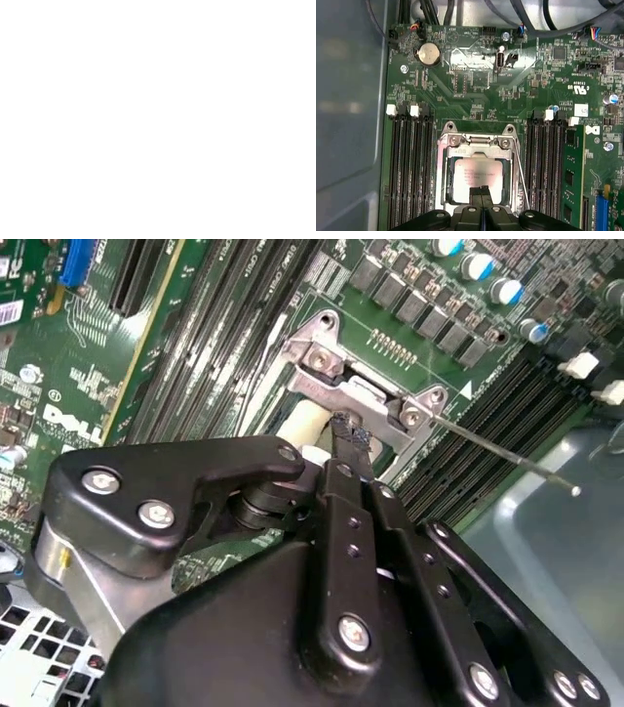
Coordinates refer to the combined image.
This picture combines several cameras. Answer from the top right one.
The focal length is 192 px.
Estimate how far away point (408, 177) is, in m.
0.177
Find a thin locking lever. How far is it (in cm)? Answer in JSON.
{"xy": [521, 174], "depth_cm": 17.4}
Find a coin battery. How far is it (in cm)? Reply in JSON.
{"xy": [427, 54], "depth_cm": 17.5}
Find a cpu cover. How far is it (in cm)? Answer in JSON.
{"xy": [445, 163], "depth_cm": 17.4}
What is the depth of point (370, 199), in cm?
17.0
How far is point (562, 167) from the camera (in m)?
0.170
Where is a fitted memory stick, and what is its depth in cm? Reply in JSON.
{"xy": [570, 178], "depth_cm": 15.8}
